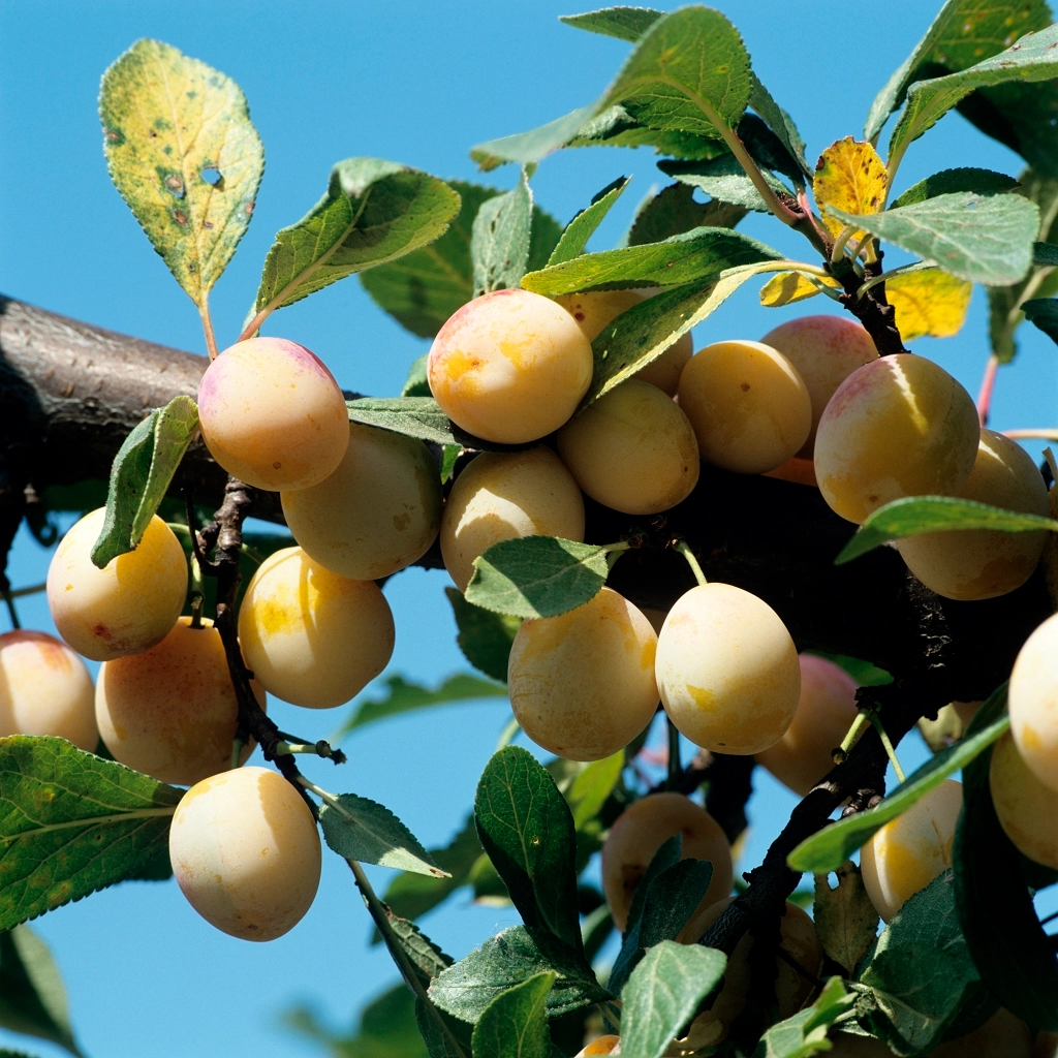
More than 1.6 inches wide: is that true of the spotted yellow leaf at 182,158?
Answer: no
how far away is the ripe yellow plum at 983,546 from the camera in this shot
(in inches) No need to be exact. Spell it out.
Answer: twelve inches
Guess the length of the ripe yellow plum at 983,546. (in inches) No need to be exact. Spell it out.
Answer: one inch
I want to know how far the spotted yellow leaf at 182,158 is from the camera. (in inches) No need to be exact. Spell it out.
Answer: thirteen inches
